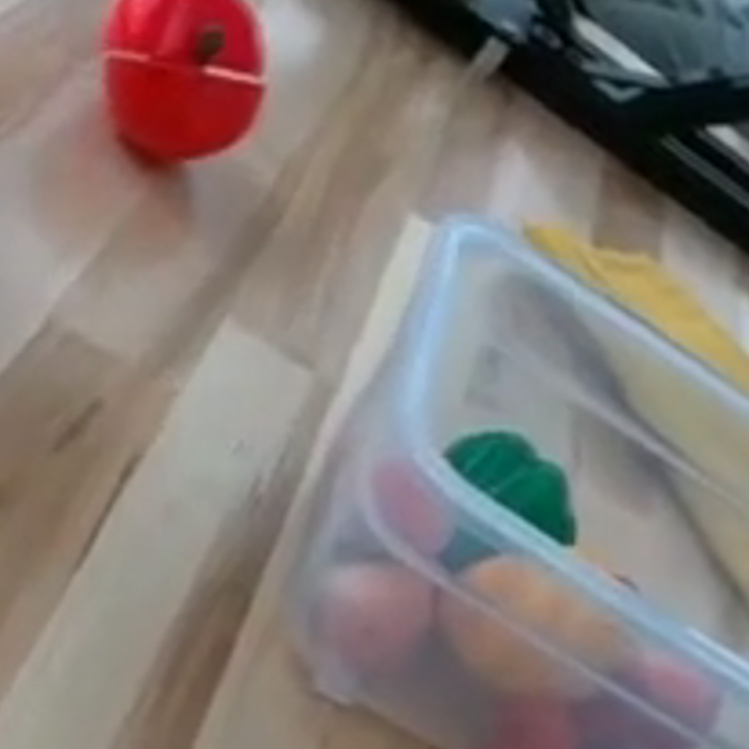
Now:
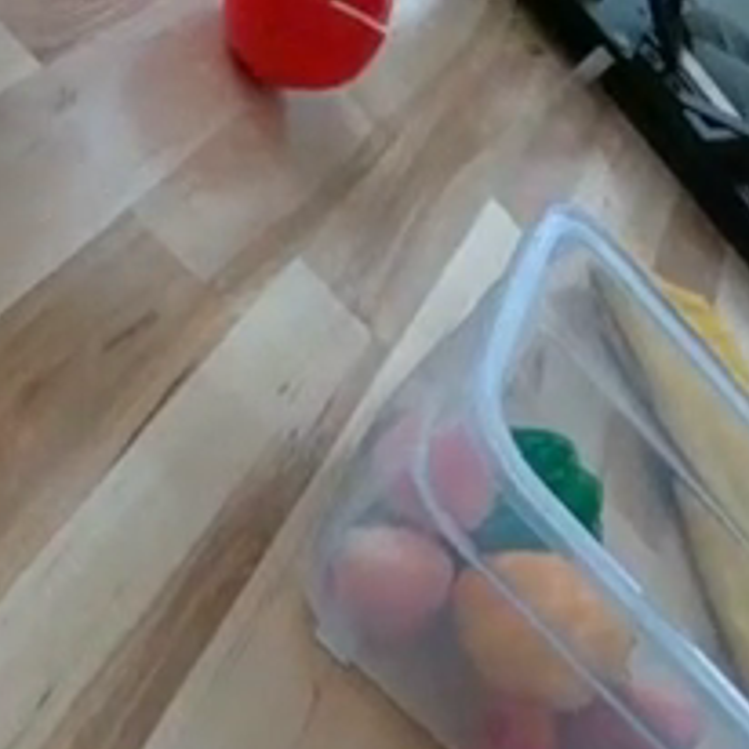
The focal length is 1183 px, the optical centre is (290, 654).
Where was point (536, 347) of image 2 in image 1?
[484, 347]
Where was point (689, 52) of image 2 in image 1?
[586, 19]
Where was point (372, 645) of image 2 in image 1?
[370, 679]
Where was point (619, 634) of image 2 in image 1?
[603, 622]
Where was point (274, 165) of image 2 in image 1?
[186, 235]
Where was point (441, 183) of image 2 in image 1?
[359, 209]
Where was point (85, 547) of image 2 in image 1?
[68, 648]
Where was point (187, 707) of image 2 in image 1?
out of view
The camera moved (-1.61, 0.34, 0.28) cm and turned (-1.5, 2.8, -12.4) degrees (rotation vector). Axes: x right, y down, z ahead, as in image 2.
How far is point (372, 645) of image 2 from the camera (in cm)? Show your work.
Same point in image 1: (370, 679)
Lens distortion: small
Corrected for the turn = (370, 679) rotated by (1.5, -2.8, 12.4) degrees = (309, 659)
Shift in x = 309 − 372 = -63 px
Pixels from centre = 309 − 290 = 19 px
Depth = (focal length × move right − pixels from centre × move ahead) / shift = (1183 × (-1.61) − 19 × 0.28) / (-63) = (-1904.63 − 5.32) / (-63) = -1909.95 / (-63) = 30.3 cm
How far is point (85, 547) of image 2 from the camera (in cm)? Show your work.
Same point in image 1: (68, 648)
Lens distortion: small
Corrected for the turn = (68, 648) rotated by (1.5, -2.8, 12.4) degrees = (18, 563)
Shift in x = 18 − 85 = -67 px
Pixels from centre = 18 − 290 = -272 px
Depth = (focal length × move right − pixels from centre × move ahead) / shift = (1183 × (-1.61) − (-272) × 0.28) / (-67) = (-1904.63 − (-76.16)) / (-67) = -1828.47 / (-67) = 27.3 cm
